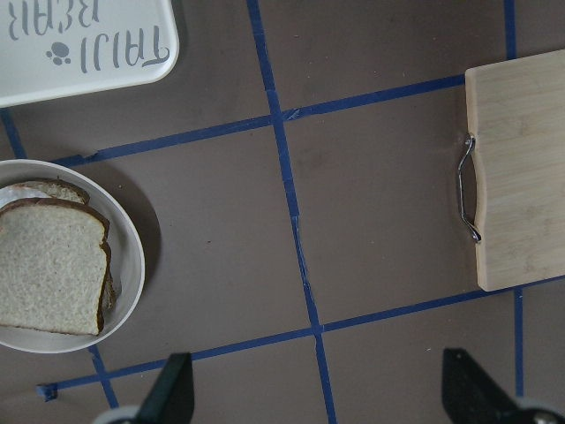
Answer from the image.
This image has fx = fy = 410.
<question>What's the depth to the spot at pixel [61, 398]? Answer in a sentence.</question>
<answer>In this image, the depth of the spot at pixel [61, 398] is roughly 18.1 inches.</answer>
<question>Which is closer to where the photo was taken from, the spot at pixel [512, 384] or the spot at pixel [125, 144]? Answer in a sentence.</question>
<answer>Comparing the spot at pixel [512, 384] with the spot at pixel [125, 144], the nearer to the camera is the spot at pixel [125, 144].</answer>
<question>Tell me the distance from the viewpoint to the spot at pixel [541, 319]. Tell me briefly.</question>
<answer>The depth of the spot at pixel [541, 319] is 18.9 inches.</answer>
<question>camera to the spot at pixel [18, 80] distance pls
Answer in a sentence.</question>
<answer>Along the camera's viewing axis, the spot at pixel [18, 80] is 14.3 inches out.</answer>
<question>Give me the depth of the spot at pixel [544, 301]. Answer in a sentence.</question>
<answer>The distance from the camera to the spot at pixel [544, 301] is 18.7 inches.</answer>
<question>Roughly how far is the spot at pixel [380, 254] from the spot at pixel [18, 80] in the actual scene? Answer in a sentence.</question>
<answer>The spot at pixel [380, 254] and the spot at pixel [18, 80] are 15.2 inches apart.</answer>
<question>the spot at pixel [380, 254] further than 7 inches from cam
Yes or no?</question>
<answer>Yes</answer>
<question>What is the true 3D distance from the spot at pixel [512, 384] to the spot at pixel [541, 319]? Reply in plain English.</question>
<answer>Straight-line distance, the spot at pixel [512, 384] to the spot at pixel [541, 319]: 3.6 inches.</answer>
